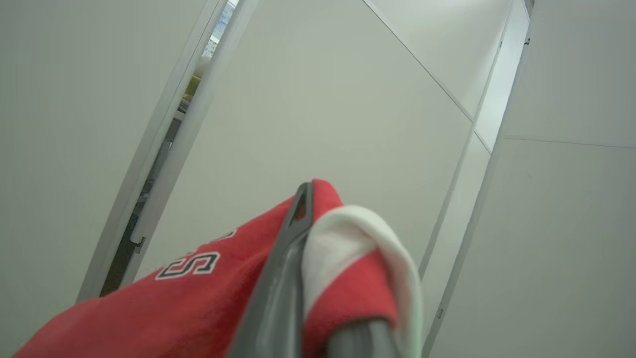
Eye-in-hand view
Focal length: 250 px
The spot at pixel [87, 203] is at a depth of thirty-nine centimetres.
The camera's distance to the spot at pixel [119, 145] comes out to forty centimetres.
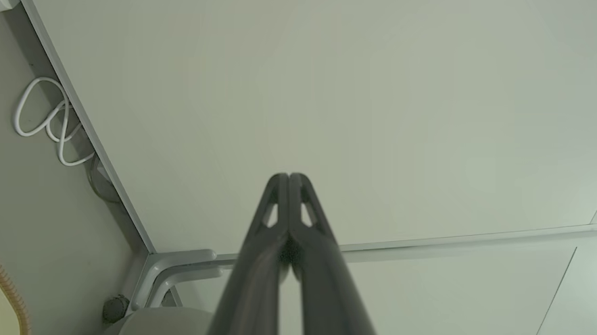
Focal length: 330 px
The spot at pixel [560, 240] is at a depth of eighty-six centimetres.
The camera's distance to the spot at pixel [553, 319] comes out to one hundred five centimetres.
